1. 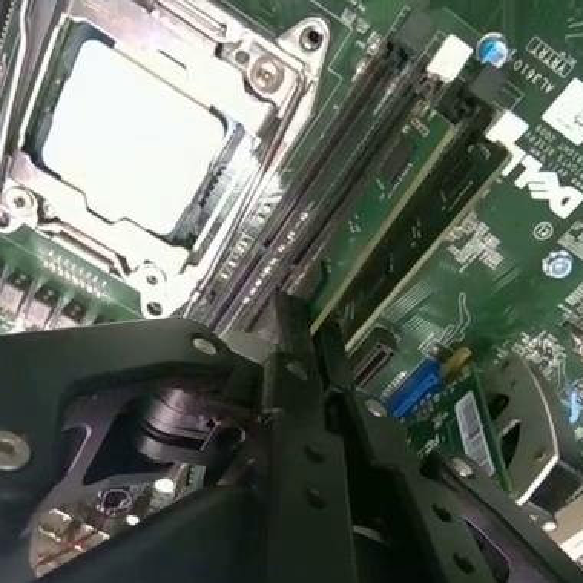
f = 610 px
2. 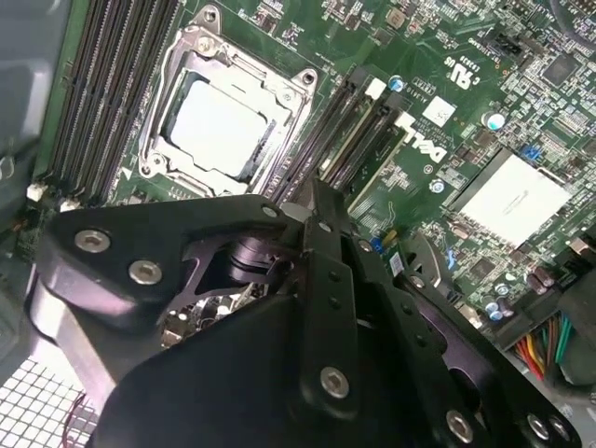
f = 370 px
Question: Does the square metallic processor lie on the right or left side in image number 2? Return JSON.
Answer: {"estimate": "right"}

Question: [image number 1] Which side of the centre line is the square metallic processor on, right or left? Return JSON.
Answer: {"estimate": "left"}

